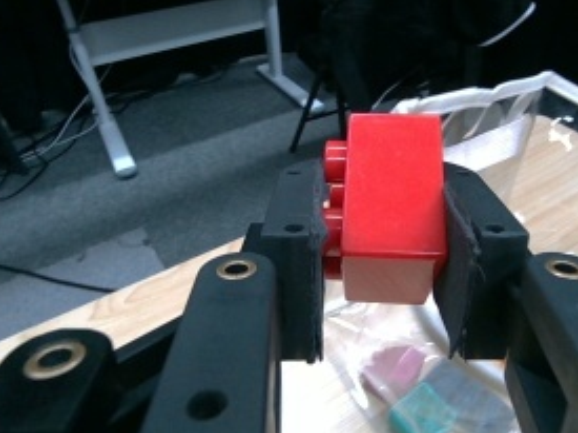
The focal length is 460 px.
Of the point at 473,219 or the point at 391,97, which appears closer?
the point at 473,219

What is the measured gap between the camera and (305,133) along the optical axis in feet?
5.836

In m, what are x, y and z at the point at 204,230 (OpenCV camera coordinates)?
(-0.249, 0.042, 1.427)

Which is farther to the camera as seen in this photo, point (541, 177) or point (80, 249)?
point (80, 249)

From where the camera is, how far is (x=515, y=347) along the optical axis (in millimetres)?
77

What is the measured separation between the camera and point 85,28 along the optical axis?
1.683 meters

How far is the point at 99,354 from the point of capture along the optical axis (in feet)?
0.209

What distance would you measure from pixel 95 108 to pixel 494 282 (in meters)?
1.939

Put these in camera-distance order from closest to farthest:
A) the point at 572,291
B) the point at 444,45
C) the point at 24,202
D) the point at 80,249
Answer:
the point at 572,291 < the point at 444,45 < the point at 80,249 < the point at 24,202

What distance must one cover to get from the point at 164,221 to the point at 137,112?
719 millimetres

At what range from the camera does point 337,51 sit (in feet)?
3.408

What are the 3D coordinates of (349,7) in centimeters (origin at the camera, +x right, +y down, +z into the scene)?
(13.4, -45.5, 98.1)

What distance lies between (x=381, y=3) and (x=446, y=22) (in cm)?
16.9

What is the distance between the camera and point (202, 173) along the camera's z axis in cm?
164.5

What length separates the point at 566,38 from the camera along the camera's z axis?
112.0 centimetres

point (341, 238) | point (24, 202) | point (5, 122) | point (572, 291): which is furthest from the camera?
point (5, 122)

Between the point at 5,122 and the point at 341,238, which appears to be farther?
the point at 5,122

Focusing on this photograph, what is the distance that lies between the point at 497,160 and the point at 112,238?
1297 millimetres

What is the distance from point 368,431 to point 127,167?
4.912ft

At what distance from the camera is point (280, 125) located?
1854mm

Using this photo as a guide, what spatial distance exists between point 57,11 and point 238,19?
643mm

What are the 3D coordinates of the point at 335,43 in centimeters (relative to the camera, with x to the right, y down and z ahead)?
(10.7, -39.6, 103.5)

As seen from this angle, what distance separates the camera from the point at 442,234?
9.5 centimetres
